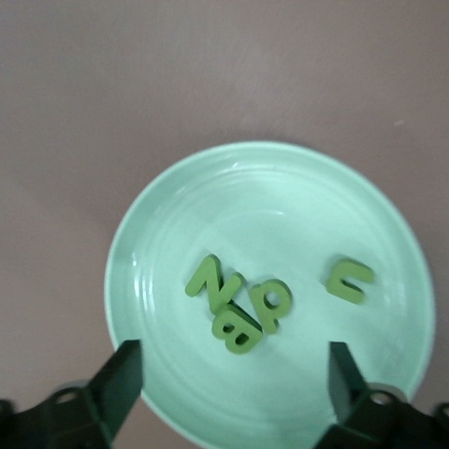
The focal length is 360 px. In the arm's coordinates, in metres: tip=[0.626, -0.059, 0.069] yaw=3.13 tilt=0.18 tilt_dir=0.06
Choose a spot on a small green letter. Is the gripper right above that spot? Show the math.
Small green letter: pixel (267, 312)
Spot straight below the gripper: (261, 313)
Offset right in the image ~ 0.004 m
Offset up in the image ~ 0.001 m
Image right, in the arm's axes = (cos(yaw), sin(yaw)) = (cos(3.13), sin(3.13)) = (-1.000, 0.012)
Image up, in the arm's axes = (-sin(yaw), cos(yaw)) = (-0.012, -1.000)
Move = offset right * image right + offset up * image up = 0.004 * (-1.000, 0.012) + 0.001 * (-0.012, -1.000) = (-0.004, -0.001) m
New position = tip + move = (0.626, -0.059) + (-0.004, -0.001) = (0.622, -0.060) m
Length of the move = sqrt((-0.004)**2 + (-0.001)**2) = 0.004 m
Lined up (within 0.02 m)? 0.004 < 0.02, so yes
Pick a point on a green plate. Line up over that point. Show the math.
Green plate: pixel (280, 210)
Spot straight below the gripper: (261, 313)
Offset right in the image ~ 0.012 m
Offset up in the image ~ 0.066 m
Image right, in the arm's axes = (cos(yaw), sin(yaw)) = (cos(3.13), sin(3.13)) = (-1.000, 0.012)
Image up, in the arm's axes = (-sin(yaw), cos(yaw)) = (-0.012, -1.000)
Move = offset right * image right + offset up * image up = 0.012 * (-1.000, 0.012) + 0.066 * (-0.012, -1.000) = (-0.013, -0.066) m
New position = tip + move = (0.626, -0.059) + (-0.013, -0.066) = (0.613, -0.125) m
Length of the move = sqrt((-0.013)**2 + (-0.066)**2) = 0.067 m
Already lined up (within 0.02 m)? 0.067 >= 0.02, so no
